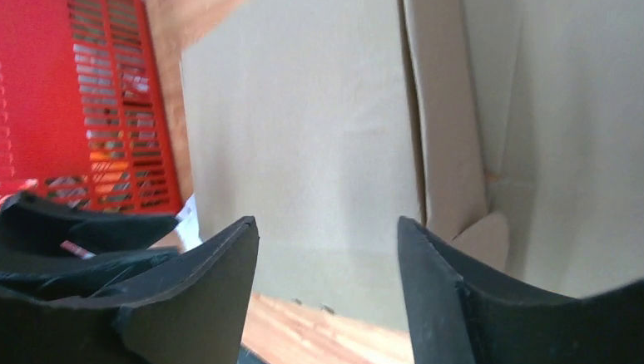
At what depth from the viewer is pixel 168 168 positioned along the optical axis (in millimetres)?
531

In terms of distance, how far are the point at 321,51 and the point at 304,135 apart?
0.052 metres

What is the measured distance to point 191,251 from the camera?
0.103 metres

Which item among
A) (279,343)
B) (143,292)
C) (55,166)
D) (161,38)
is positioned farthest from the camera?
(161,38)

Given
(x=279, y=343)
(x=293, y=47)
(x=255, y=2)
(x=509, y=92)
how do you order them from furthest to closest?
(x=279, y=343) > (x=255, y=2) > (x=293, y=47) > (x=509, y=92)

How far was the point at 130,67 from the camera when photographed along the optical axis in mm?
525

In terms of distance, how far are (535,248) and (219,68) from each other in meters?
0.265

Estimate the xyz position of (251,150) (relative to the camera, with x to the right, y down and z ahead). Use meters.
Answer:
(-0.054, -0.024, 0.274)

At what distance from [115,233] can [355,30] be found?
0.263m

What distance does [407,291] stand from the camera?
12.5cm

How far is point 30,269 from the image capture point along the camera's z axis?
9.27 inches

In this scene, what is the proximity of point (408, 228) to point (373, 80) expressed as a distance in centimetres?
9.3

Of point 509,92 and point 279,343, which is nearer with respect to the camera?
point 509,92

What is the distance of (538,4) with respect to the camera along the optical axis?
0.185 metres

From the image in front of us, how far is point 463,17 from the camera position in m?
0.213

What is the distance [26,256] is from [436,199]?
0.272m

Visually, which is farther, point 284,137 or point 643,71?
point 284,137

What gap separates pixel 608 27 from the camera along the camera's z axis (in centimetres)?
16.6

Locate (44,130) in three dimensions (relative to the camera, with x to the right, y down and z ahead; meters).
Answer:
(-0.327, -0.061, 0.421)

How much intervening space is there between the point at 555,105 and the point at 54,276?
0.324m

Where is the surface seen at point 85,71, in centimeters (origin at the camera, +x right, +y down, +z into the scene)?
(-31.4, -14.7, 47.4)

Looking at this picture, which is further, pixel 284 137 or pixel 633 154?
pixel 284 137

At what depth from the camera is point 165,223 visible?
0.324m
